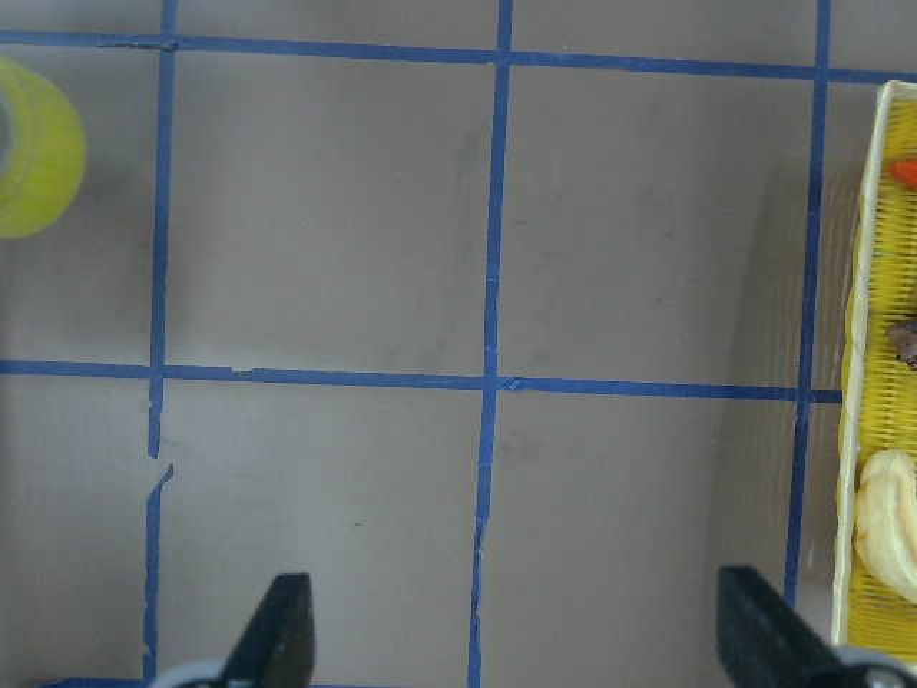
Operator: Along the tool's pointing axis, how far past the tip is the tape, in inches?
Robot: 10.5
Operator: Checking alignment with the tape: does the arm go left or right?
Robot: left
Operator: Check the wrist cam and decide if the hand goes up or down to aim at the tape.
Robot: up
